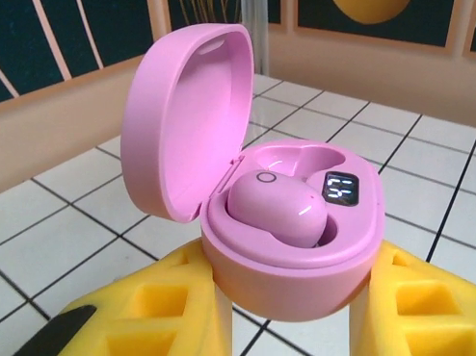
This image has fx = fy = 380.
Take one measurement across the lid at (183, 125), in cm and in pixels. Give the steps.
Real size ~ 4.1 cm
Endpoints: (163, 217), (206, 24)
Size in pixels = sqrt((206 - 163)**2 + (217 - 24)**2) = 198 px
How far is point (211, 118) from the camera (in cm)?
10.7
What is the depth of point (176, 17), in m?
0.695
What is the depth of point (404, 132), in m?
0.636
